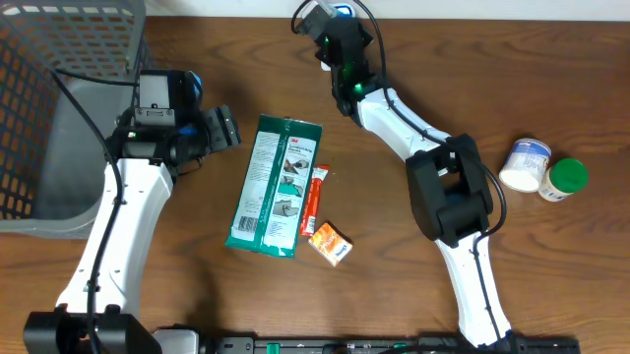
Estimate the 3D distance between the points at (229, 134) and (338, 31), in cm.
24.1
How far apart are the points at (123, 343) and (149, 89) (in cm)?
31.5
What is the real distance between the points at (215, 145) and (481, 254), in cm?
42.5
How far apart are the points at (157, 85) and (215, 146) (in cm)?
15.5
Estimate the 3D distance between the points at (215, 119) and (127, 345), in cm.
38.1
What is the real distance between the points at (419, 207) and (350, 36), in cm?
29.8
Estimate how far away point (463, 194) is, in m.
0.60
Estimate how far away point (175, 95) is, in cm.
59.4
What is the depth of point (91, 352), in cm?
44.2
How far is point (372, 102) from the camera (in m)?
0.71
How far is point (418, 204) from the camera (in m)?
0.61
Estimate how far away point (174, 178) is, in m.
0.56
